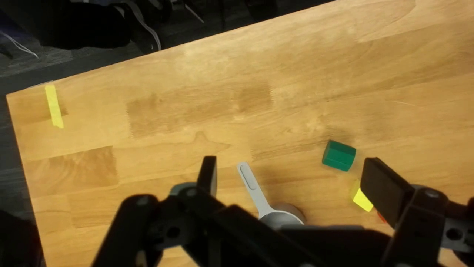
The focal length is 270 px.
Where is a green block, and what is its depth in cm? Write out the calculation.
Location: (339, 153)
Edges: (325, 151), (353, 160)
Size in the image = sqrt((353 - 325)^2 + (160 - 151)^2) = 29 px
True size ≈ 4.1 cm
Distance = focal length * true size / size in the image = 270 * 4.1 / 29 = 38.2 cm
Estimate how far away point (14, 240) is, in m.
1.416
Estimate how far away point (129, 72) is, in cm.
50.0
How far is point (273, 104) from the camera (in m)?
0.445
